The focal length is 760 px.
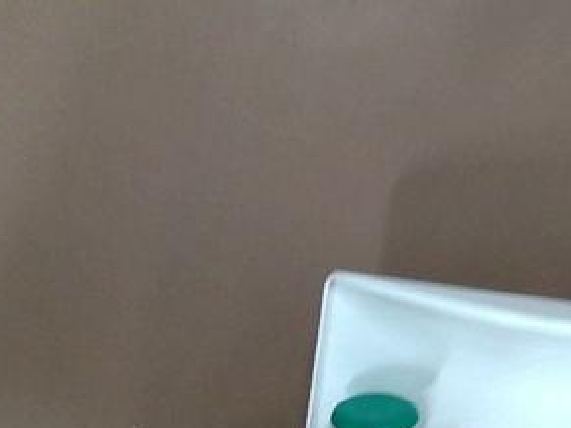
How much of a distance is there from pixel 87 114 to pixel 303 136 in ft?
0.37

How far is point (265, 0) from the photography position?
15.94 inches

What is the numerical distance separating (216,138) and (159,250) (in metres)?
0.07

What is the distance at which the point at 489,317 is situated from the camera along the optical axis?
0.979 feet

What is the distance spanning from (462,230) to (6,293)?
0.25m

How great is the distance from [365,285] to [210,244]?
12.9 centimetres

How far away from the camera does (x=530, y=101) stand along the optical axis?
397mm

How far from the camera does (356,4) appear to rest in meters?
0.40

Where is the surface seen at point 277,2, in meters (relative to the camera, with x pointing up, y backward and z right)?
(0.108, -0.404, -0.003)

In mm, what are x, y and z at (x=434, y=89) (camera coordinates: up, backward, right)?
(66, -402, 79)

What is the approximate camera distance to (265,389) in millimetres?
432

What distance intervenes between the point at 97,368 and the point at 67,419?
1.39 inches

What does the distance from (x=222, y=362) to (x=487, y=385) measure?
0.16 metres

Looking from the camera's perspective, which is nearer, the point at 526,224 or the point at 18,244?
the point at 526,224

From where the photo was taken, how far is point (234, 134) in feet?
1.36

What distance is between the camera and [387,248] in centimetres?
41.5

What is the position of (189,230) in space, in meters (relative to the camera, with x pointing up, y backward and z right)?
(-0.010, -0.424, -0.051)

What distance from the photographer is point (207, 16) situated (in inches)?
16.10

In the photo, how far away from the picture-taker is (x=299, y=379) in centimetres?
43.0

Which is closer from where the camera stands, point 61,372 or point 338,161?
point 338,161
